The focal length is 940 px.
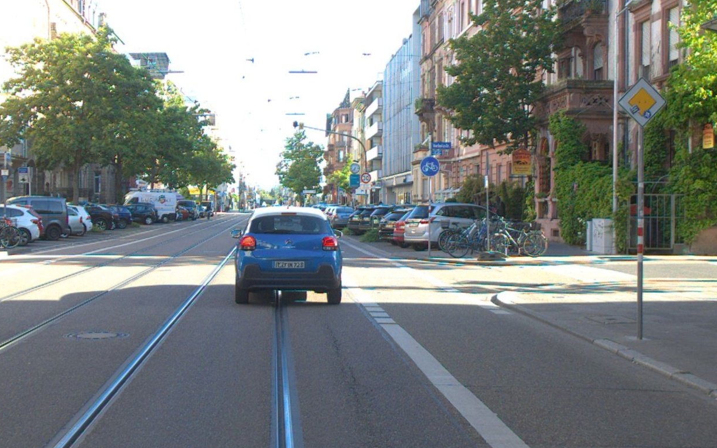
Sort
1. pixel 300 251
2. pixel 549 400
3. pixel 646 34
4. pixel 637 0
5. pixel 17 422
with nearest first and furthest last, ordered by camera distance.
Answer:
pixel 17 422 → pixel 549 400 → pixel 300 251 → pixel 637 0 → pixel 646 34

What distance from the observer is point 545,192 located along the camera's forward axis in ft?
126

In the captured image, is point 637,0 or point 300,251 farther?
point 637,0

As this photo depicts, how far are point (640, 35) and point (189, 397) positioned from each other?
2934 cm

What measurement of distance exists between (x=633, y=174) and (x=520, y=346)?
22950 mm

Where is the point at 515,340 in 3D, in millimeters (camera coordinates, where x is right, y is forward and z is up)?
(1823, 11112, -1298)

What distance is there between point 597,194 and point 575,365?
22.4 metres

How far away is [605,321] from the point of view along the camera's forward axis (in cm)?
1290

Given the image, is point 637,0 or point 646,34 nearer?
point 637,0

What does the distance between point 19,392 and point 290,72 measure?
4715 centimetres

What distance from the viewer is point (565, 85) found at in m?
35.2

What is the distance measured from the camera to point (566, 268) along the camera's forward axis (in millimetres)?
23332

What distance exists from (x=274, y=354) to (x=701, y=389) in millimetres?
4136

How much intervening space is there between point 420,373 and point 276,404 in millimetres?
1750

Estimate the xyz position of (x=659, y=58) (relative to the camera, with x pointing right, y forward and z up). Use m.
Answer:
(10.06, 31.95, 5.28)

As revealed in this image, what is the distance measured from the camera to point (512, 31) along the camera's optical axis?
135 ft

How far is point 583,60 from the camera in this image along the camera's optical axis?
38.8m

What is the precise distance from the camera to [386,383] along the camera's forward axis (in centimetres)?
827

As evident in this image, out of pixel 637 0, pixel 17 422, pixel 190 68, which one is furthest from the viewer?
pixel 190 68

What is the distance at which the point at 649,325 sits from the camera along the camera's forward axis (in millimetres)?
12420

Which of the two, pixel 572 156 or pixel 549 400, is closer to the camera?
pixel 549 400

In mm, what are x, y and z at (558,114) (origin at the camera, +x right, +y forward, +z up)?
(7509, 35707, 3927)

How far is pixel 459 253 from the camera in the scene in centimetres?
2825
